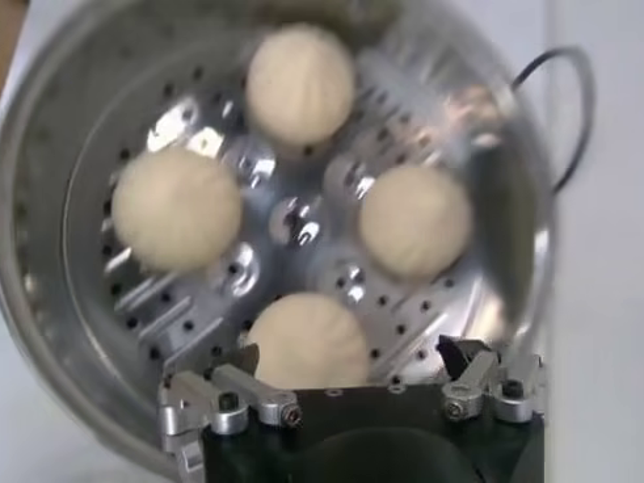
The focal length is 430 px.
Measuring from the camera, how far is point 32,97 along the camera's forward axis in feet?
0.705

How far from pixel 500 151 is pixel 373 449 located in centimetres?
22.5

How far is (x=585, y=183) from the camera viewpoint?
0.511m

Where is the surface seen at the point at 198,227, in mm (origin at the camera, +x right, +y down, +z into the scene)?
(-72, -8, 252)

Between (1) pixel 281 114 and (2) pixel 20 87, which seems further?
(1) pixel 281 114

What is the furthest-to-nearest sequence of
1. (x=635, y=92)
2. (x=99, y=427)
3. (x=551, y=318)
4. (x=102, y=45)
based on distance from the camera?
(x=635, y=92) > (x=551, y=318) > (x=102, y=45) > (x=99, y=427)

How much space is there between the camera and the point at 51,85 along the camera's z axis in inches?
8.79

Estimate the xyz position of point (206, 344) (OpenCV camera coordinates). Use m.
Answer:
(-0.073, 0.065, 0.272)

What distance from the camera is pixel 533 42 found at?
542mm

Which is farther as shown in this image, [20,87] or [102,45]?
[102,45]

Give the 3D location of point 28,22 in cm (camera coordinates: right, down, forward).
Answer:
(-29.9, -22.2, 44.4)

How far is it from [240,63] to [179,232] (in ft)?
0.443

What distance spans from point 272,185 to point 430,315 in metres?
0.141

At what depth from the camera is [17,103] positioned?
0.692 ft

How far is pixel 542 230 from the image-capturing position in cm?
26.4

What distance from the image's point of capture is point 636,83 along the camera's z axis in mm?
548

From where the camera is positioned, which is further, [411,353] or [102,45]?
[411,353]

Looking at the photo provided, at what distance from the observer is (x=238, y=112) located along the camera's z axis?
0.303 metres

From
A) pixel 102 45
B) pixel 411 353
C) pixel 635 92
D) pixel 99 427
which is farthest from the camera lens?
pixel 635 92

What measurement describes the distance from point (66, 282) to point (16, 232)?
50 millimetres

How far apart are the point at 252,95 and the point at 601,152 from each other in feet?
1.498

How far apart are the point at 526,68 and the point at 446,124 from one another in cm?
28.5

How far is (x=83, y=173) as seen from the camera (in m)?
0.267
